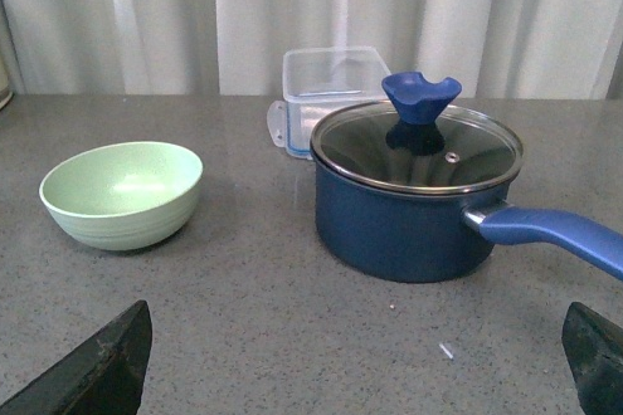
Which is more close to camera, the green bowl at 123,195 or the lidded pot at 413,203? lidded pot
